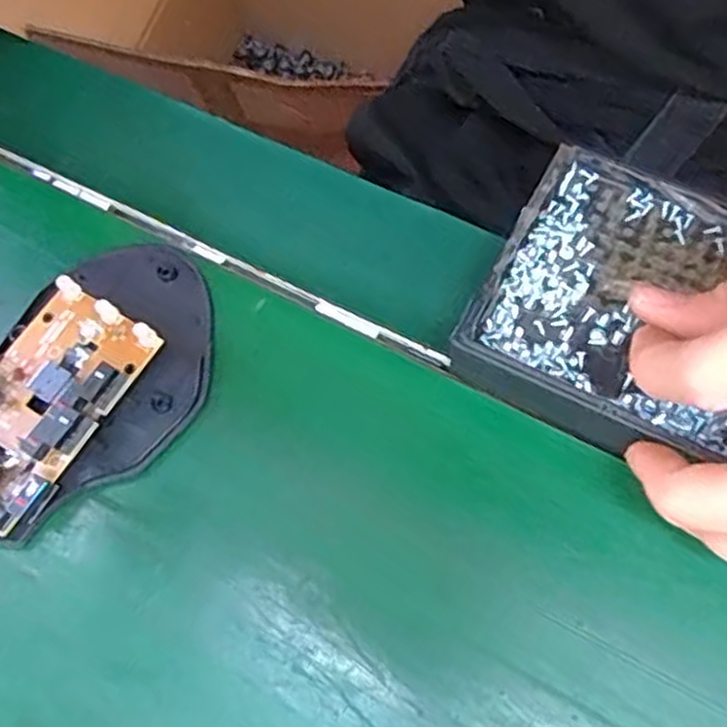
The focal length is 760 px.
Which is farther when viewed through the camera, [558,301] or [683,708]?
[558,301]

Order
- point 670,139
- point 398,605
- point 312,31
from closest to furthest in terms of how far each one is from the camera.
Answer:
1. point 398,605
2. point 670,139
3. point 312,31

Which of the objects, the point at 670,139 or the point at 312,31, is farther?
the point at 312,31

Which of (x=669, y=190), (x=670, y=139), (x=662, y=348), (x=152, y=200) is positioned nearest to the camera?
(x=662, y=348)

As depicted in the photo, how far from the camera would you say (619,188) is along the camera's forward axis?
0.861ft

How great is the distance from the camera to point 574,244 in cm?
25.3

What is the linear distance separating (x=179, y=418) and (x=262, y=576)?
60 millimetres

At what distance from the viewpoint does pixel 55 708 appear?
0.770ft

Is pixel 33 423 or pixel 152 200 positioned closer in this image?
pixel 33 423

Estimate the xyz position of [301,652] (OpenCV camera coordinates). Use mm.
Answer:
(-18, 84, 227)

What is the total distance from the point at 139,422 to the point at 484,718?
0.140 metres

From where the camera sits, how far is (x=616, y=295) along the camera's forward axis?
247 millimetres

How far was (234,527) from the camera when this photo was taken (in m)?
0.244

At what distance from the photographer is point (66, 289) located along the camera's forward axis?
0.268 m

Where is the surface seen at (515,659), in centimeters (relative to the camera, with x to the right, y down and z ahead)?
(4.3, 8.4, 22.0)

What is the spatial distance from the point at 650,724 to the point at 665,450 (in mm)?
74

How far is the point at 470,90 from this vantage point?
1.268 feet

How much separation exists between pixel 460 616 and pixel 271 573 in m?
0.058

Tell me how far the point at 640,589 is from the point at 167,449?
0.153 metres

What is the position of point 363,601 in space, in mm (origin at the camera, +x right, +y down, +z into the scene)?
(0, 70, 231)

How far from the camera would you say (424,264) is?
0.874 ft

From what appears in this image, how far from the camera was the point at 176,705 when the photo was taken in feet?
0.749
